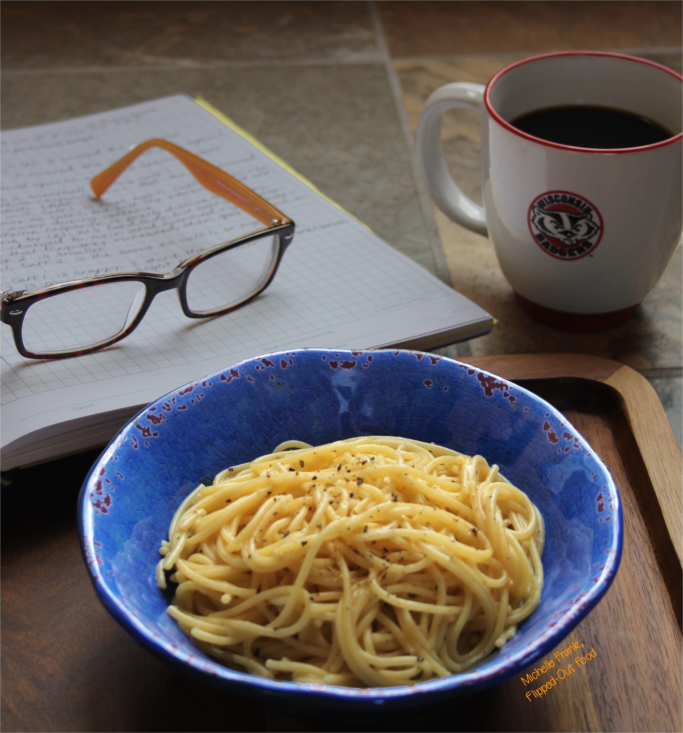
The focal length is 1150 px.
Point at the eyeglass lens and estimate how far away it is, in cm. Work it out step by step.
Pixel: (81, 317)
Edges: (23, 337), (144, 294)
Size in the image = sqrt((144 - 23)**2 + (337 - 294)**2) = 128 px
Physical size ~ 4.9 cm
Depth = focal length * physical size / size in the image = 1150 * 4.9 / 128 = 44.0 cm
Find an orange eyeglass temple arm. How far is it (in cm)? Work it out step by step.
Pixel: (200, 174)
Edges: (118, 160), (288, 217)
Size in the image = sqrt((288 - 118)**2 + (217 - 160)**2) = 179 px
Physical size ~ 7.9 cm
Depth = focal length * physical size / size in the image = 1150 * 7.9 / 179 = 50.8 cm
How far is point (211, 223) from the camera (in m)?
0.505
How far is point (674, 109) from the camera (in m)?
0.423
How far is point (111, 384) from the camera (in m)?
0.392
